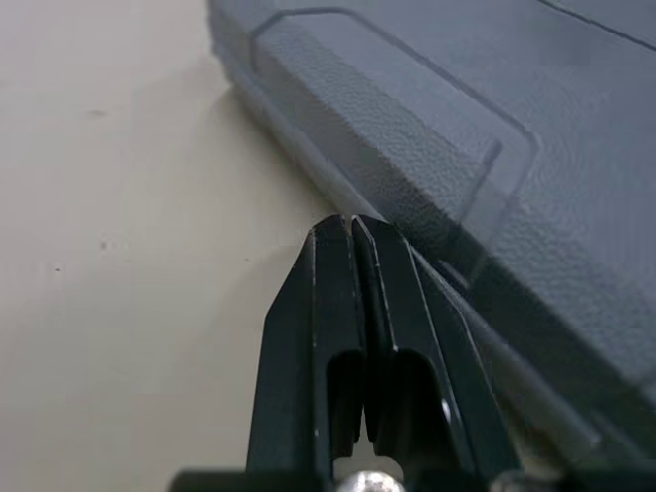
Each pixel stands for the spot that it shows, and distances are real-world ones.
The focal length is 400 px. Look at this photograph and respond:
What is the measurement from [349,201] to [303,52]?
43mm

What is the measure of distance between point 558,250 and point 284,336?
4.8cm

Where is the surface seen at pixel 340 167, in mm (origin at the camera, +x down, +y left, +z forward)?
(-19, -3, 97)

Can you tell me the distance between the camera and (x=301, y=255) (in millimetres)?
71

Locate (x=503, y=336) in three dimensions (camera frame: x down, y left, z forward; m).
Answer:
(0.017, -0.032, 0.073)

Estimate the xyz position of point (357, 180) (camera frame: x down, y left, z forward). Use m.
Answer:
(-0.015, -0.006, 0.093)

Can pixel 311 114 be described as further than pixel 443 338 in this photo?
Yes

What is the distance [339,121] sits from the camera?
0.091m

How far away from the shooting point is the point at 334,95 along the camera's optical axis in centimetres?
9.5

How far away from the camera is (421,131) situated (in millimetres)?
85

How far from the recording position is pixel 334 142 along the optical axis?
9.5 centimetres

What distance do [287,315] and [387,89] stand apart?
6.8 centimetres

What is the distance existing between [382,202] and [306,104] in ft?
0.111

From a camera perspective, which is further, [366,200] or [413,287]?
[366,200]

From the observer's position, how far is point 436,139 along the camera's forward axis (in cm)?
8.3

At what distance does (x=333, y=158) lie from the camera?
9.8 centimetres

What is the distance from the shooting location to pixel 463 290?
0.253ft

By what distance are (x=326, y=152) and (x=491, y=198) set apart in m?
0.042

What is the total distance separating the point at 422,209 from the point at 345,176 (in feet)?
0.081

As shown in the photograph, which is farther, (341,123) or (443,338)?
(341,123)

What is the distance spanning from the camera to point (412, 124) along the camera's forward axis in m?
0.087
